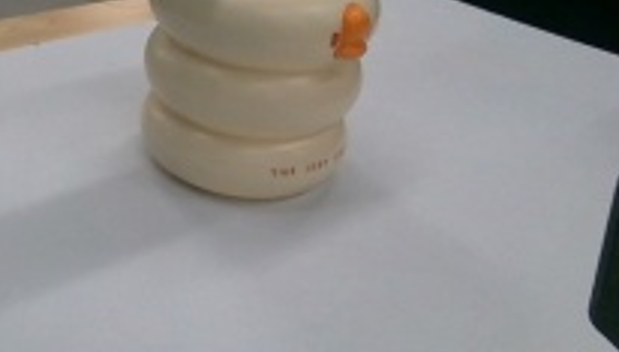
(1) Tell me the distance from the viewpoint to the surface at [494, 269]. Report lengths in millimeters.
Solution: Around 302 mm.
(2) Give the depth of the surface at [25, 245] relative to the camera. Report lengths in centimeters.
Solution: Around 25.3 cm.
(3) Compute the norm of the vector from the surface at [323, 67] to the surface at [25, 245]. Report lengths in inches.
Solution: Around 5.7 in.
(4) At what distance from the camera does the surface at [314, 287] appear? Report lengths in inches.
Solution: Around 10.5 in.
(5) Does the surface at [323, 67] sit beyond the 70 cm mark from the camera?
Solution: No.
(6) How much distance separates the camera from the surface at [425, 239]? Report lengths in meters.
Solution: Around 0.311 m.
